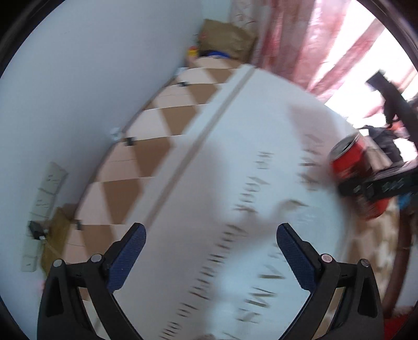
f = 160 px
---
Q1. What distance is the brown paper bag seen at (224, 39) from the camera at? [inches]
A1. 24.2

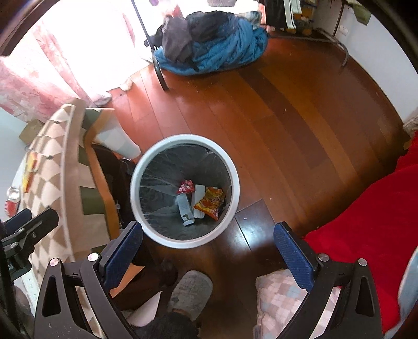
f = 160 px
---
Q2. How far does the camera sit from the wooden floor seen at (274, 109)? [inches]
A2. 24.8

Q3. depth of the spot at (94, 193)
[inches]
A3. 12.7

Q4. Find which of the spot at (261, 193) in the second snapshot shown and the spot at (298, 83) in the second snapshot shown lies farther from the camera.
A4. spot at (298, 83) in the second snapshot shown

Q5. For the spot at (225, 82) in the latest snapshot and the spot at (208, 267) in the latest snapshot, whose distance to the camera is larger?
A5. spot at (225, 82) in the latest snapshot

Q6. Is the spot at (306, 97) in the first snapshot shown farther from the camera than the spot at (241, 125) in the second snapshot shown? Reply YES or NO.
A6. NO

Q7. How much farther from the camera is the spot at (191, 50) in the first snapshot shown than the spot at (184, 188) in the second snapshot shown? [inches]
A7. 3.9

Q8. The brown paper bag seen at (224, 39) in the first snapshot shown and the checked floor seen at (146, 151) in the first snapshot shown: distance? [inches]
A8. 32.9

